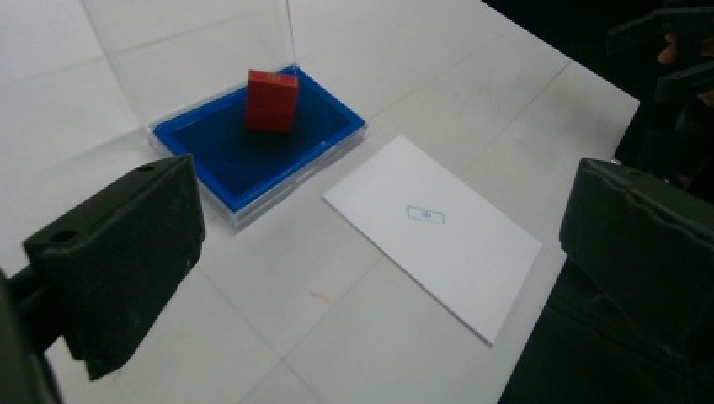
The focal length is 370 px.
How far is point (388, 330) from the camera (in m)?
0.220
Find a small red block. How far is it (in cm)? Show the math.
Pixel: (271, 100)
Edges: (246, 99), (295, 105)
Span in pixels = sqrt((295 - 246)^2 + (105 - 99)^2) = 49 px
Actual span ≈ 3.2 cm
Depth = focal length * actual span / span in pixels = 370 * 3.2 / 49 = 24.2 cm
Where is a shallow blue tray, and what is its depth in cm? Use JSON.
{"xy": [219, 159], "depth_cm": 24.0}
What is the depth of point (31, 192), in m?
0.208
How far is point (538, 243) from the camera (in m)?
0.296
